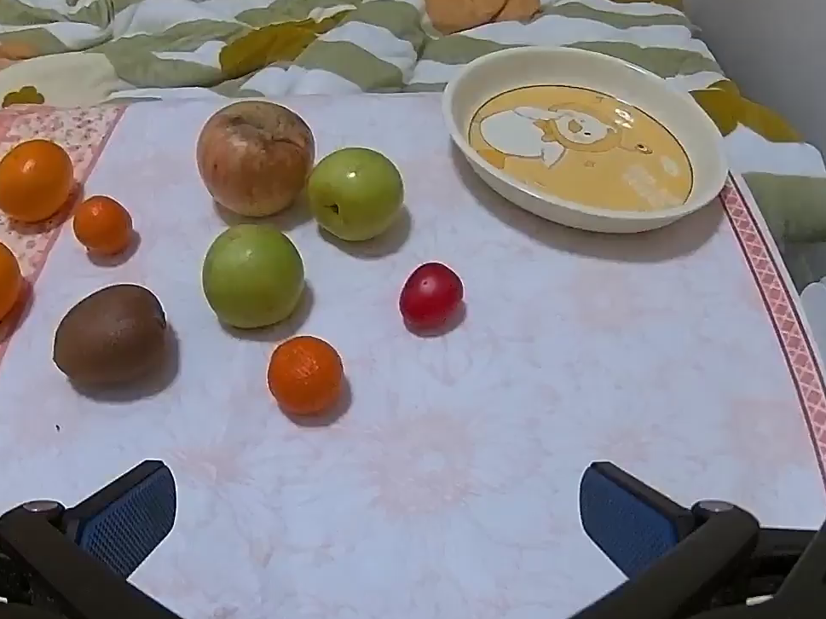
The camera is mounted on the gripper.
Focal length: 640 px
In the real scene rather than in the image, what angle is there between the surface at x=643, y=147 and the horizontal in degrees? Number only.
2
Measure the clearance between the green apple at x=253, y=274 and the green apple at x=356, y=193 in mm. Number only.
42
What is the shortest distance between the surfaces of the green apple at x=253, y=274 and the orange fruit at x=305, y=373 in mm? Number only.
24
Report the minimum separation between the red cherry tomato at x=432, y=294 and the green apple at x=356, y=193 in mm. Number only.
39
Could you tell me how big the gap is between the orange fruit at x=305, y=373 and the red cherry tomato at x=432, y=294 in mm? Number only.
48
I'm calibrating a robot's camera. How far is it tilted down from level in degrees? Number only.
51
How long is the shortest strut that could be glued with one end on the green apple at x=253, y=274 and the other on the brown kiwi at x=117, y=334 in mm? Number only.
23
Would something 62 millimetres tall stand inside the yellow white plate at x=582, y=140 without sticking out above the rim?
Nope
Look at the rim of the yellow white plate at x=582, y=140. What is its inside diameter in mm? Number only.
190
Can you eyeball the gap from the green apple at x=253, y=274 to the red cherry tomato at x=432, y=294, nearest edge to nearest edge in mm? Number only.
50
